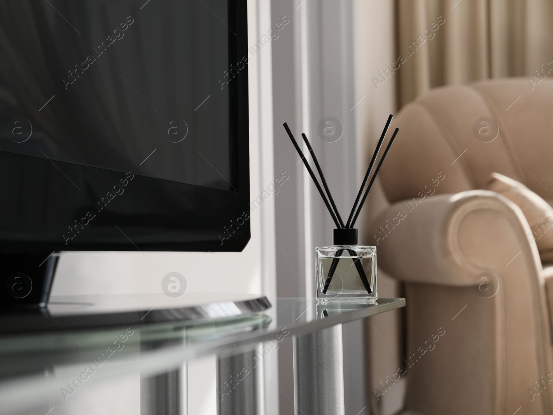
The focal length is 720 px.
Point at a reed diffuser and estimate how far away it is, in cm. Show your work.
Pixel: (346, 253)
Edge pixels: (346, 301), (389, 116)
Size in the image = √((389 - 346)² + (301 - 116)²) = 190 px
Actual size ≈ 24.7 cm
Depth = focal length × actual size / size in the image = 720 × 24.7 / 190 = 93.6 cm
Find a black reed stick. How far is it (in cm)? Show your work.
Pixel: (356, 216)
Edge pixels: (325, 292), (396, 128)
Size in the image = √((396 - 325)² + (292 - 128)²) = 179 px
Actual size ≈ 23.4 cm
Depth = focal length × actual size / size in the image = 720 × 23.4 / 179 = 94.1 cm
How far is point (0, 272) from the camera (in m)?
0.763
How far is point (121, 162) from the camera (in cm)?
79.6
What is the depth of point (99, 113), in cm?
77.9
